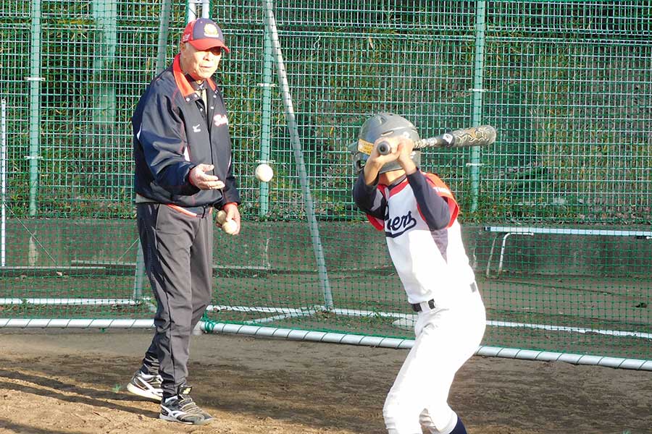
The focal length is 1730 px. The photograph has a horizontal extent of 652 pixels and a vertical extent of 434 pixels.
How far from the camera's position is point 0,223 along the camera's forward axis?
1898 centimetres

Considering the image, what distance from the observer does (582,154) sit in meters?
19.3

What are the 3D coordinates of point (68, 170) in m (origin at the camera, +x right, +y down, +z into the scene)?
(-2.68, -0.49, 17.98)

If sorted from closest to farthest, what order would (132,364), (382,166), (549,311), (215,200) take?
(382,166), (215,200), (132,364), (549,311)

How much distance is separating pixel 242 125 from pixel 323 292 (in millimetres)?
2118

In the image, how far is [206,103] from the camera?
9805 mm

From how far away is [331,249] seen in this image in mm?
20437

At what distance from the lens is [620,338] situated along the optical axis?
14508 mm

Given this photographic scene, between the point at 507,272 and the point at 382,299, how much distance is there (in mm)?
3675

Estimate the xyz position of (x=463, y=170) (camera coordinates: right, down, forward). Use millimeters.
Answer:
(1516, -516, 19062)

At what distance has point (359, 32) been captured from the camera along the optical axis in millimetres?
18250

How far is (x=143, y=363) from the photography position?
33.8 feet

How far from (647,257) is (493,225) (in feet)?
8.00

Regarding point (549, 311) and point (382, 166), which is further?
point (549, 311)

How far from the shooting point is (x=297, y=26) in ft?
58.8

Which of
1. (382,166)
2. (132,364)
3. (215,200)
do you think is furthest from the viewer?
(132,364)

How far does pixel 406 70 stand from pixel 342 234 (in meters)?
2.86

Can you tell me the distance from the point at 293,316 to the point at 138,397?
17.7 ft

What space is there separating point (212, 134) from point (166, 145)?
2.56 ft

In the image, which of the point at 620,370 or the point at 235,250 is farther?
the point at 235,250

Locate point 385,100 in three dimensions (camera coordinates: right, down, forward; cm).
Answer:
(62, -122, 1817)

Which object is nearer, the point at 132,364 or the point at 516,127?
the point at 132,364

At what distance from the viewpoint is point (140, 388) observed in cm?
1014
